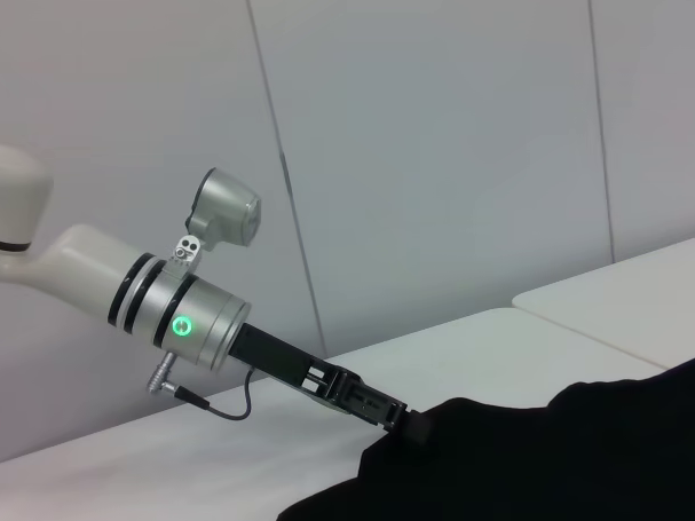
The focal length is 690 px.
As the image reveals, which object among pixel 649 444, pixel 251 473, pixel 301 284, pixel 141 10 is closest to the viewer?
pixel 649 444

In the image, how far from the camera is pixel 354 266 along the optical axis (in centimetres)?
81.4

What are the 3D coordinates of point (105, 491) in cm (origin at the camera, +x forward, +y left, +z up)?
(57.9, 20.0, -19.1)

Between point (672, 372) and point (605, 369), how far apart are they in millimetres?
57

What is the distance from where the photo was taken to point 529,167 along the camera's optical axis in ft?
2.787

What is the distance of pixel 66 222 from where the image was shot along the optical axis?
0.712 meters

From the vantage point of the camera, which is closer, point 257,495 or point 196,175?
point 257,495

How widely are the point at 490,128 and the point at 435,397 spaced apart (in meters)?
0.355

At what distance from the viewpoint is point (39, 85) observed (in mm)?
676

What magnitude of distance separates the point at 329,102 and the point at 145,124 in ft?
0.637

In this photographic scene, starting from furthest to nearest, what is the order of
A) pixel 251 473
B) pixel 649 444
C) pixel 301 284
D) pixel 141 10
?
pixel 301 284 → pixel 141 10 → pixel 251 473 → pixel 649 444

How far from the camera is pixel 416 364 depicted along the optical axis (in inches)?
27.70

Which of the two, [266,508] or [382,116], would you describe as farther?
[382,116]

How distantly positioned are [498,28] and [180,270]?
50.5 cm

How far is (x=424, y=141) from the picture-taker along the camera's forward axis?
80.2 cm

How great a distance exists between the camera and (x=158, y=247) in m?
0.746

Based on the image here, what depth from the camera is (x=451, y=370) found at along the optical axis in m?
0.674

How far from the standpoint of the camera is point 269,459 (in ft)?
1.893

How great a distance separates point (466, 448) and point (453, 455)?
0.040 feet

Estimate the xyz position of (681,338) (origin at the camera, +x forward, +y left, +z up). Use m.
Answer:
(0.638, -0.306, -0.071)

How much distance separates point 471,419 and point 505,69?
0.445m

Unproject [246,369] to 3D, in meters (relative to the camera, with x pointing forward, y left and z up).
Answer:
(0.783, 0.114, -0.123)

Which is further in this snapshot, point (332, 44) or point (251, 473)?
point (332, 44)
